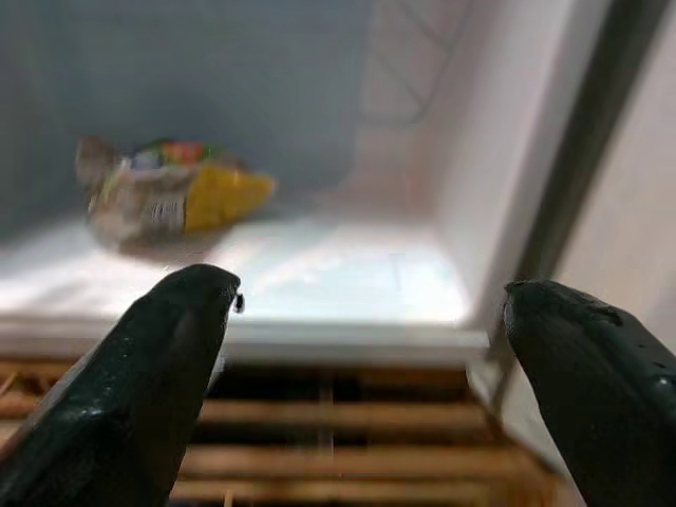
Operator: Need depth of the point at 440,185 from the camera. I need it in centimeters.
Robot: Its depth is about 33.8 centimeters.
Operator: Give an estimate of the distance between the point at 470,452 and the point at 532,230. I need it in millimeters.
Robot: About 126 millimeters apart.
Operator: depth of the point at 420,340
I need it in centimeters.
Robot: About 25.8 centimeters.
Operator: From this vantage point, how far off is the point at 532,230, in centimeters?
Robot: Looks like 21.7 centimeters.
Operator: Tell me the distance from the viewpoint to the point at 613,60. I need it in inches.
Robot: Roughly 6.4 inches.
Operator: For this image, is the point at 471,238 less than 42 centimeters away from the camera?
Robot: yes
